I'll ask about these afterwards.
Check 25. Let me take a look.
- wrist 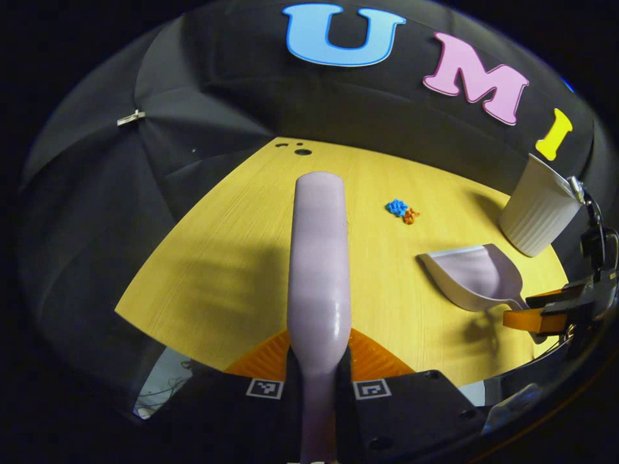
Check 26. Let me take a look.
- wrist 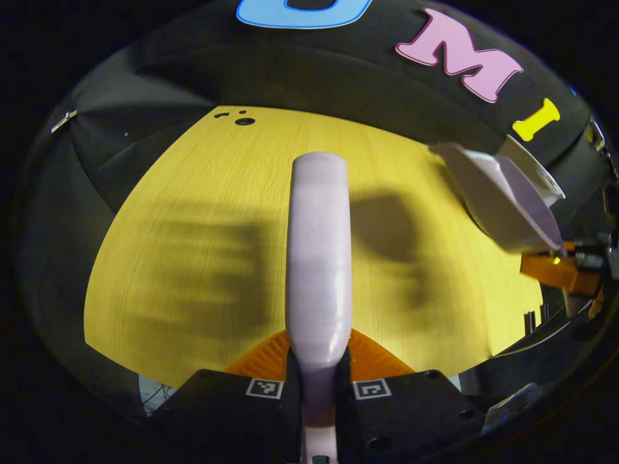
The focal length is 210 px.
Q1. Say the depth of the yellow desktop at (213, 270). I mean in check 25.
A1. About 27.5 cm.

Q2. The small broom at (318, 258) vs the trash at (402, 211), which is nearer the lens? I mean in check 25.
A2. The small broom.

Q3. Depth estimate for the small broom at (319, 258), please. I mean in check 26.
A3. About 11.1 cm.

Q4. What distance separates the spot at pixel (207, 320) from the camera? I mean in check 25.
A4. About 21.7 cm.

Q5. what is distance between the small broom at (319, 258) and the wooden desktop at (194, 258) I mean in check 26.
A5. About 20.3 cm.

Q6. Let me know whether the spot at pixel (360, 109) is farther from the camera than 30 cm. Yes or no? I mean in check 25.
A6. Yes.

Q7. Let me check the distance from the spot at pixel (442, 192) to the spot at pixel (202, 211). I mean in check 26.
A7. About 49.9 cm.

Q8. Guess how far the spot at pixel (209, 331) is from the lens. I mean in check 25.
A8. About 20.6 cm.

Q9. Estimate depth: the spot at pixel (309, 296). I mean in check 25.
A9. About 10.4 cm.

